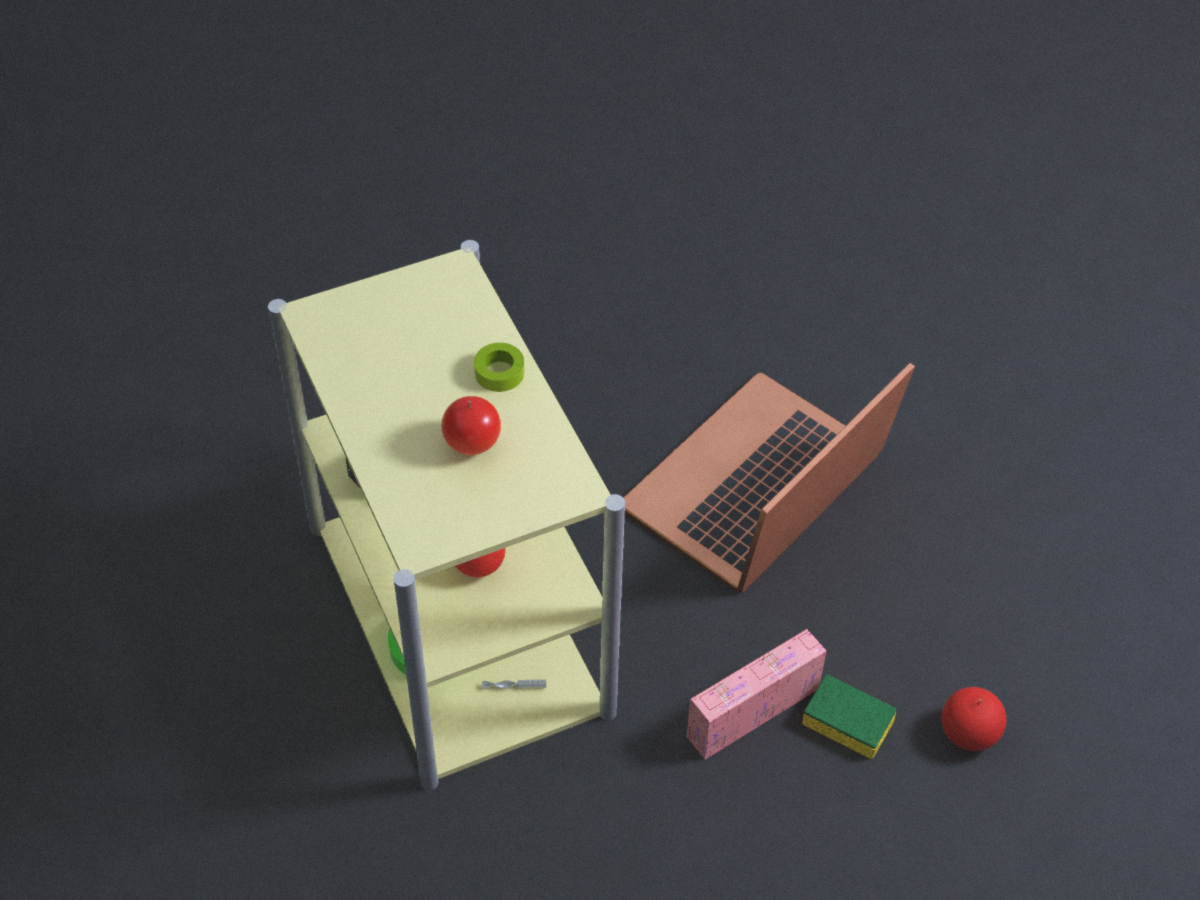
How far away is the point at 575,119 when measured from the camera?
9.493 ft

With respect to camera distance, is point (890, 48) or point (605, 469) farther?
point (890, 48)

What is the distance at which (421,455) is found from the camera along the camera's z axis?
193.1 centimetres

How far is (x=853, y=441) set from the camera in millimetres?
2311

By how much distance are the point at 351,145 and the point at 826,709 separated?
1.209 metres

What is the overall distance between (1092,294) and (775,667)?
0.864m

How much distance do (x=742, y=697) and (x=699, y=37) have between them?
1305 millimetres

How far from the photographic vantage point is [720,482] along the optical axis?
2438 millimetres

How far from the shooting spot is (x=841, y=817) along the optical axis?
2151mm

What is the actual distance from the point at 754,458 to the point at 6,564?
98.4 centimetres

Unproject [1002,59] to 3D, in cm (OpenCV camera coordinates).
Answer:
(65.7, -63.7, 299.7)

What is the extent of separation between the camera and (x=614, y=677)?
7.060ft

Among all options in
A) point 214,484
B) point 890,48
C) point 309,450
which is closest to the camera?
point 309,450

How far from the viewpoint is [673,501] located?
2.418 meters

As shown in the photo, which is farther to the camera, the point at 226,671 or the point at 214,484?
the point at 214,484

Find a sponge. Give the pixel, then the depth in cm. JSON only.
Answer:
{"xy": [849, 716], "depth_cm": 219.9}

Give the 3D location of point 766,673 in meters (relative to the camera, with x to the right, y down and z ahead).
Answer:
(0.196, 0.264, 2.166)

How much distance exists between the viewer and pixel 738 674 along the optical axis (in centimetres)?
216.5

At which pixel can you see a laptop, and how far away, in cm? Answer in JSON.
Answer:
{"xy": [751, 469], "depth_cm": 245.1}
